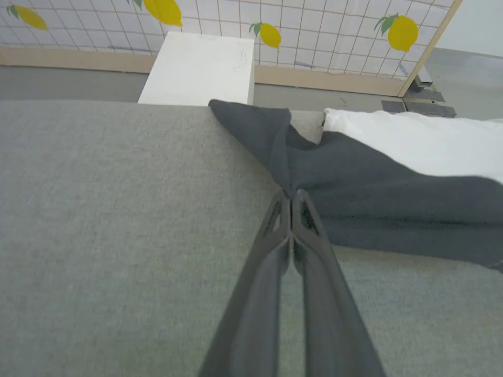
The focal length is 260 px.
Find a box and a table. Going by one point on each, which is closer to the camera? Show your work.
Box: at (198, 68), depth ≈ 57.3 cm
Table: at (77, 219), depth ≈ 17.5 cm
Comparison: 17.5 < 57.3
Answer: table
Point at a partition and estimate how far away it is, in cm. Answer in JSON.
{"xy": [314, 36], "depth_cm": 63.3}
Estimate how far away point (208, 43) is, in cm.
61.9
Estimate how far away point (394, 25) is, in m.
0.605
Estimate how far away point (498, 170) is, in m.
0.231
